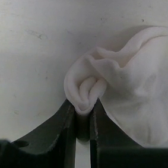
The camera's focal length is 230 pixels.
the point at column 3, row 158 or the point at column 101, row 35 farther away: the point at column 101, row 35
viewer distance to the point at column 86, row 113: 116 millimeters
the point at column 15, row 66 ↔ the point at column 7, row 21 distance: 27 millimeters
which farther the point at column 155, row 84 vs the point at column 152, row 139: the point at column 152, row 139
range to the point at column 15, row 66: 134 millimeters
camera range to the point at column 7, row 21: 118 millimeters
